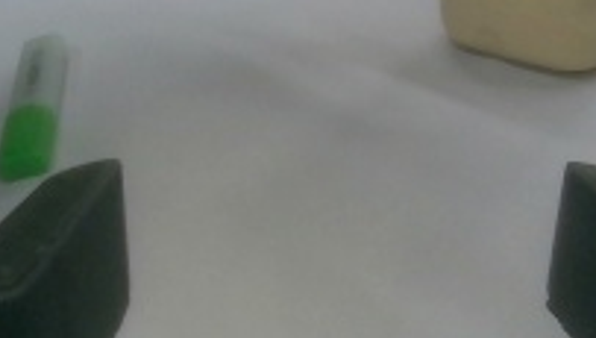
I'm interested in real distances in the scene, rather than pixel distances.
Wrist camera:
How far is the spot at (218,198) away from the spot at (45,39)? Tell me briefly.
Answer:
The distance is about 184 mm.
The spot at (83,257) — depth? Tell me briefly.
Answer:
Somewhere near 81 mm.
Which one is closer up, the spot at (518,163) or the spot at (45,39)? Tell me briefly.
Answer:
It looks like the spot at (518,163) is nearer.
Checking: how far is the spot at (218,198) from my camera right now? Tell me briefly.
Answer:
The depth is 259 mm.
Please report the distance between the lens and the spot at (327,204). Tell me briefly.
Answer:
Maybe 248 mm.
Tell me if the spot at (154,74) is beyond 490 mm from the camera.
Answer:
no
